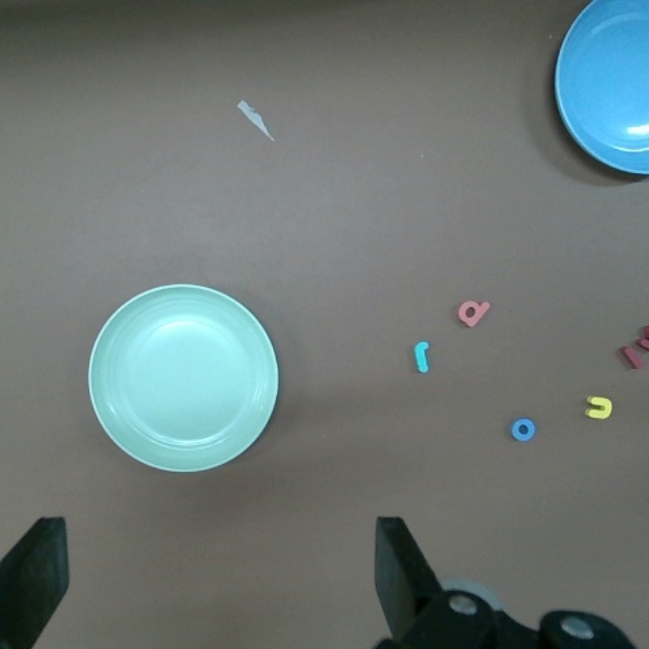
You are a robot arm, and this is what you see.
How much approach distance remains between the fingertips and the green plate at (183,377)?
39.9 centimeters

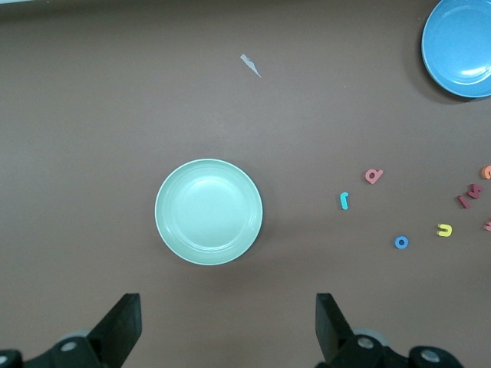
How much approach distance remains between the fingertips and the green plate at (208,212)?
39.9 centimeters

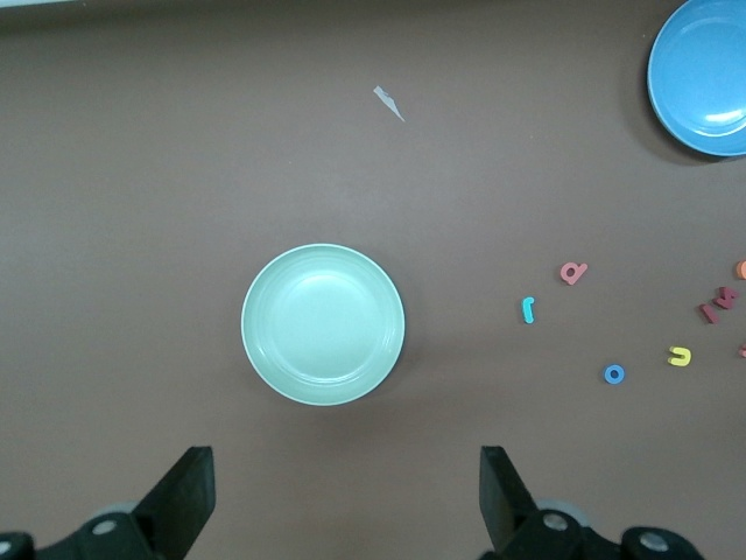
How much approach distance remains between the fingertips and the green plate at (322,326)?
40.0 centimeters

